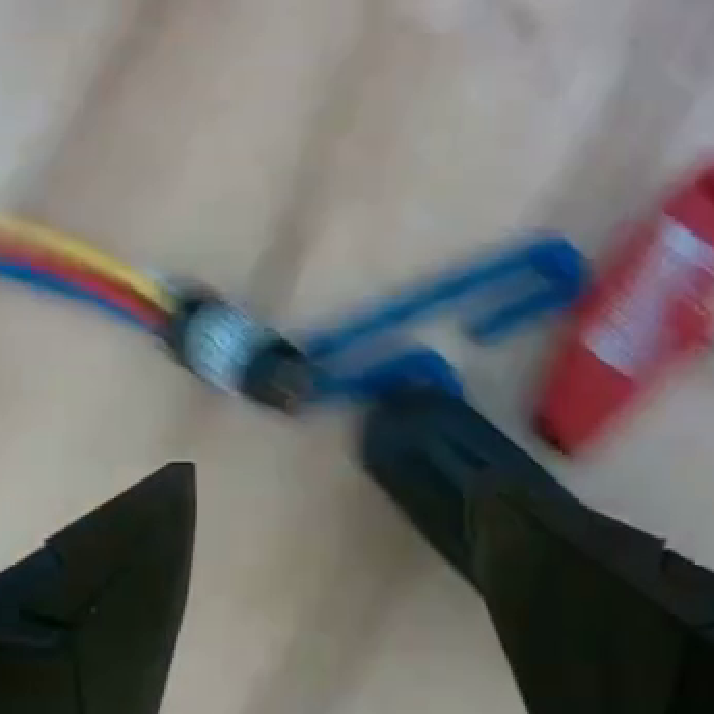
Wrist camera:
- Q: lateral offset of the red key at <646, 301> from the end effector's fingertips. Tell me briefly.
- For the red key at <646, 301>: 75 millimeters right.
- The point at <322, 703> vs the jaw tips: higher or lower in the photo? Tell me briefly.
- The point at <322, 703> is lower in the photo.
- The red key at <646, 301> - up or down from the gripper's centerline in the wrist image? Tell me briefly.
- Direction: up.
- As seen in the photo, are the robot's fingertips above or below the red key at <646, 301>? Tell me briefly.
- The robot's fingertips appear below the red key at <646, 301> in the photo.
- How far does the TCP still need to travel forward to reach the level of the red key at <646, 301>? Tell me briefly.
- That'd be 52 millimeters.
